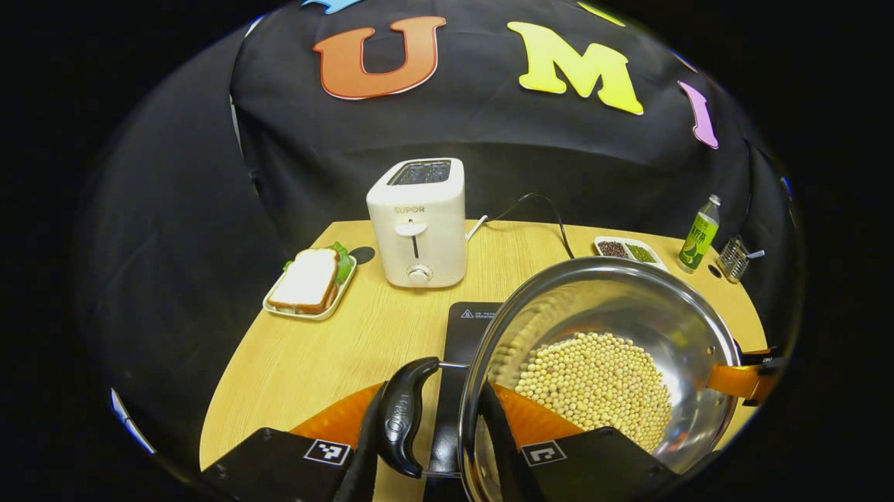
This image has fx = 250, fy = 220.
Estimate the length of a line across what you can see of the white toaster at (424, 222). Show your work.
Real size ≈ 11.1 cm
Edges: (373, 225), (464, 221)
Apparent size = √((464 - 373)² + (225 - 221)²) = 91 px
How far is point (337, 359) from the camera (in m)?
0.261
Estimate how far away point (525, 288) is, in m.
0.159
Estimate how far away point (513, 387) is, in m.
0.177
